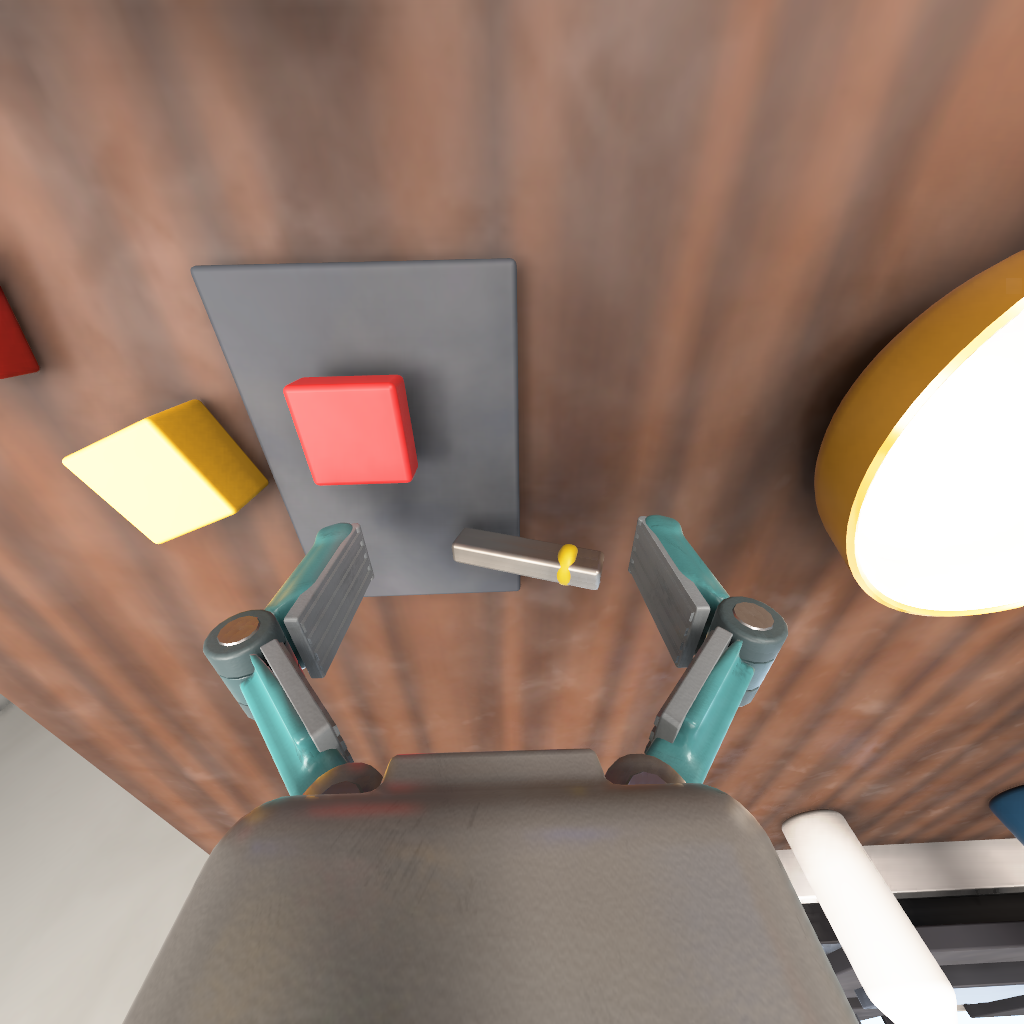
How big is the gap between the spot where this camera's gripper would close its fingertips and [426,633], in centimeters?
10.9

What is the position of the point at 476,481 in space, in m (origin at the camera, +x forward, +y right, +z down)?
(0.153, -0.015, -0.013)

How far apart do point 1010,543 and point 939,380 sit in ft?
0.399

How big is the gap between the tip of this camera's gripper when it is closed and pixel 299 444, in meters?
0.087

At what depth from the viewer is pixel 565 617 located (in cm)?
21.2

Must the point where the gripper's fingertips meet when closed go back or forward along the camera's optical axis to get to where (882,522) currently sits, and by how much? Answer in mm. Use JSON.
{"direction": "forward", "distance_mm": 29}

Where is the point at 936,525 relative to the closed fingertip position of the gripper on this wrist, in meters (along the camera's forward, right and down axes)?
(0.028, 0.193, -0.006)

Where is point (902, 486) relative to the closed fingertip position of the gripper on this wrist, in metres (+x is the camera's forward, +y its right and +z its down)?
(0.027, 0.176, -0.024)

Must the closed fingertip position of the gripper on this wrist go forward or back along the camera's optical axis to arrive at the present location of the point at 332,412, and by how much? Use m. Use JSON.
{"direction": "back", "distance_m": 0.022}

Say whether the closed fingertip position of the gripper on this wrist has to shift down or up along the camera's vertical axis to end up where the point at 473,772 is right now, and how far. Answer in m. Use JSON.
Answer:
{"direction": "down", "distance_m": 0.026}

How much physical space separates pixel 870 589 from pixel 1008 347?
10.1cm

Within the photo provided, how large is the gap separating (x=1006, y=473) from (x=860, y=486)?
110mm

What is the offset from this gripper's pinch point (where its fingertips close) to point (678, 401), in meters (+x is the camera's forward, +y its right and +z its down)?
(0.012, 0.071, -0.057)

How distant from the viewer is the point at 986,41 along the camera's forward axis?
9.9 cm

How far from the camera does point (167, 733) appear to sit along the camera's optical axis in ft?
0.863

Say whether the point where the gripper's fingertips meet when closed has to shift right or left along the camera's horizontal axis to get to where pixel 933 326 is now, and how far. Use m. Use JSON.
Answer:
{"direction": "right", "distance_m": 0.125}

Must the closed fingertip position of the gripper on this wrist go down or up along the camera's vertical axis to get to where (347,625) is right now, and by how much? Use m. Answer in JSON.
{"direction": "down", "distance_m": 0.023}

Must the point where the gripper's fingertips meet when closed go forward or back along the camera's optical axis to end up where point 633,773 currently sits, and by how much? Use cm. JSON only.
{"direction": "back", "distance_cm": 7.5}

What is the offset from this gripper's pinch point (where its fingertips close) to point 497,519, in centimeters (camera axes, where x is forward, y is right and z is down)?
(2.7, -0.2, -0.9)

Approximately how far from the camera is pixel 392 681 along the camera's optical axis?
0.785 ft
